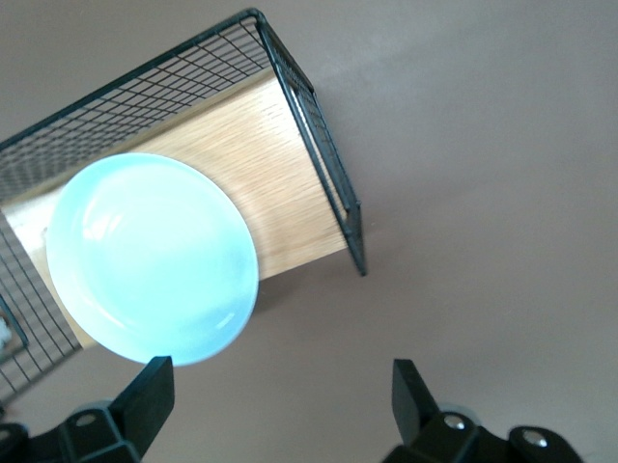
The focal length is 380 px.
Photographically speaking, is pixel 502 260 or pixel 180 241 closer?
pixel 180 241

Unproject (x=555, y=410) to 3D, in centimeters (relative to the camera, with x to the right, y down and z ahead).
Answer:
(31.8, 23.2, 48.2)

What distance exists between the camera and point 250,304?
1.001ft

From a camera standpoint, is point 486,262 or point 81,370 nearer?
point 486,262

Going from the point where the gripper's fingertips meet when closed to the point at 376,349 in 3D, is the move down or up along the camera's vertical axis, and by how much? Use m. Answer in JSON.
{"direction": "down", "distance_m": 0.094}

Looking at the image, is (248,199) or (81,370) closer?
(248,199)

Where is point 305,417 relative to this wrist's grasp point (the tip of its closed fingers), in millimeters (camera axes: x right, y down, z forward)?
(3, 201, 361)

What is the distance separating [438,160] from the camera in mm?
433

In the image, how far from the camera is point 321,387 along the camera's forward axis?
0.512m

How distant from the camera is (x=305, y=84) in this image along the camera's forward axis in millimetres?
386

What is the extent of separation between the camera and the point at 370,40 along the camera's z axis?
0.413 meters

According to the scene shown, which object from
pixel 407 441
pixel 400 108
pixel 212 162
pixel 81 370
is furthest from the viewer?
pixel 81 370

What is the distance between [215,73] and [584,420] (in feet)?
2.088

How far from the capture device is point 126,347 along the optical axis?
334 mm

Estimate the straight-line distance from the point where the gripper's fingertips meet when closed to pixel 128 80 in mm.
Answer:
181

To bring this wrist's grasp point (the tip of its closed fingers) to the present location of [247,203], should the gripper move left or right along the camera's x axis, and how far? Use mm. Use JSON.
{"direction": "left", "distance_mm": 42}

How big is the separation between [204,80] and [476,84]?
1.023 feet

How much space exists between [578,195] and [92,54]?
0.598m

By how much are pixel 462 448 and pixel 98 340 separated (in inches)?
13.04

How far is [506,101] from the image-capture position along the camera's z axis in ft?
1.346

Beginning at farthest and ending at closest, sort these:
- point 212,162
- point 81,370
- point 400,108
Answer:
point 81,370 > point 400,108 > point 212,162

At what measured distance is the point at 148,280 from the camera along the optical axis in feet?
1.080

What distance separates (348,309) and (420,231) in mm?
135

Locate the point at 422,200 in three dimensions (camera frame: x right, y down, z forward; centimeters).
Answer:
(13.2, -3.9, 44.4)

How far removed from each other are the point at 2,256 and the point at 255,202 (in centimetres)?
45.3

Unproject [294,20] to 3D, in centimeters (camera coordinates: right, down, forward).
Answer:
(-1.9, -23.9, 41.7)

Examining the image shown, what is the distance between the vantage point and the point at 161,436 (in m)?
0.560
